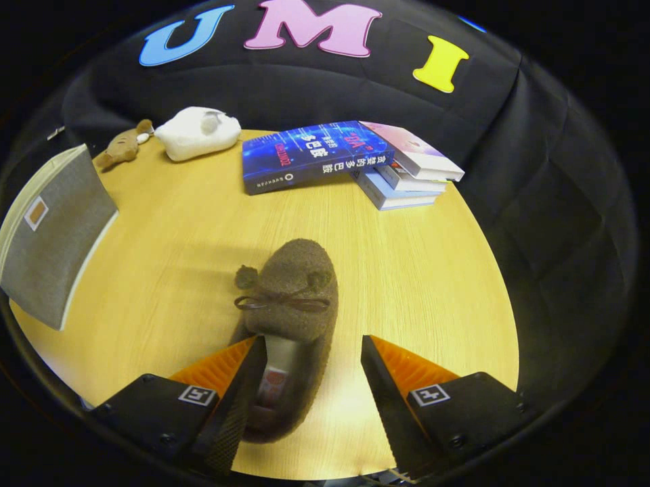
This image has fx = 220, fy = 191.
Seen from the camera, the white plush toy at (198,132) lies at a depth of thirty-four centimetres.
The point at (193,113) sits thirty-three centimetres from the camera.
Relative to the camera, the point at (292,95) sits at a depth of fifty-one centimetres.
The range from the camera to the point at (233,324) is twenty-two centimetres.
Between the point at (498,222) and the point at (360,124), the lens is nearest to the point at (360,124).
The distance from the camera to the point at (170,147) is thirty-four centimetres.
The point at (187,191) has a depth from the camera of thirty-four centimetres.
